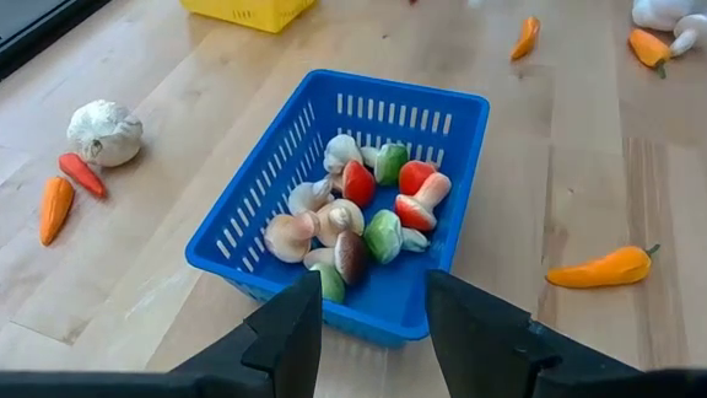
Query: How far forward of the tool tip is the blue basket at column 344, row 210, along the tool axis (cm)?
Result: approx. 11.4 cm
